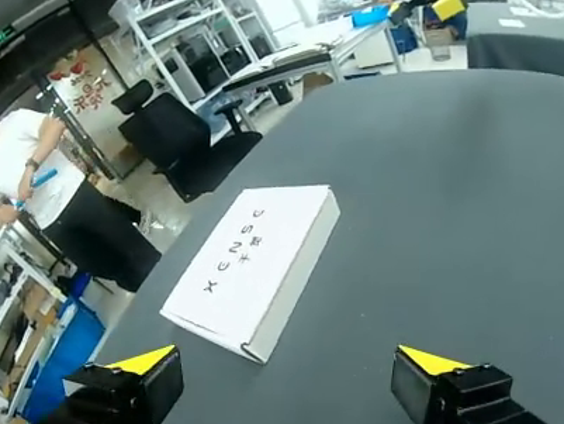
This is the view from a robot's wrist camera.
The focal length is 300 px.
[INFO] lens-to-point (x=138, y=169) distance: 3.3 metres
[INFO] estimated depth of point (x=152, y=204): 2.8 metres
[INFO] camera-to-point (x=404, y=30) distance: 3.1 metres
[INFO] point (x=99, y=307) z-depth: 2.0 metres
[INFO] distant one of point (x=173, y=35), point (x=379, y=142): point (x=173, y=35)
